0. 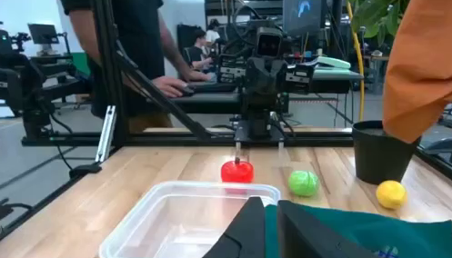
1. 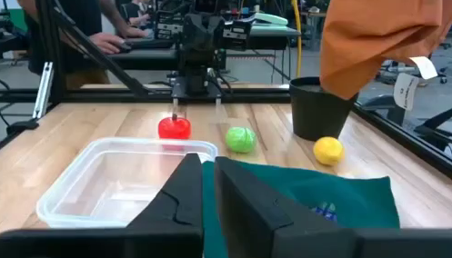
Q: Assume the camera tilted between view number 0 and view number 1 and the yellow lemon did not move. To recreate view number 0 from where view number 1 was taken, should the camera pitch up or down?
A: Up
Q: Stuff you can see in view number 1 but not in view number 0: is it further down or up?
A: Down
